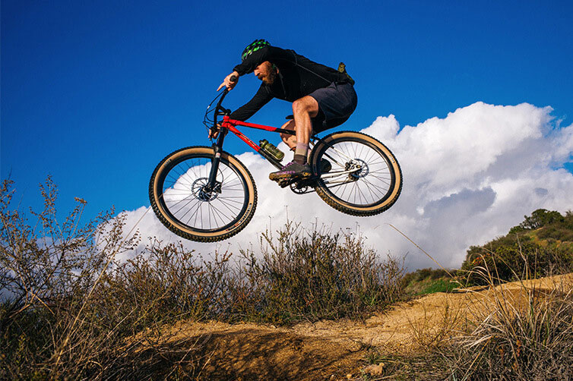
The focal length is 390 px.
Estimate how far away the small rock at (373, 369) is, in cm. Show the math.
Opposite edges: (363, 369), (384, 366)
Real size: about 19.3 cm
Apparent size = sqrt((384 - 363)^2 + (369 - 366)^2) = 21 px
Depth = focal length * real size / apparent size = 390 * 19.3 / 21 = 358.4 cm
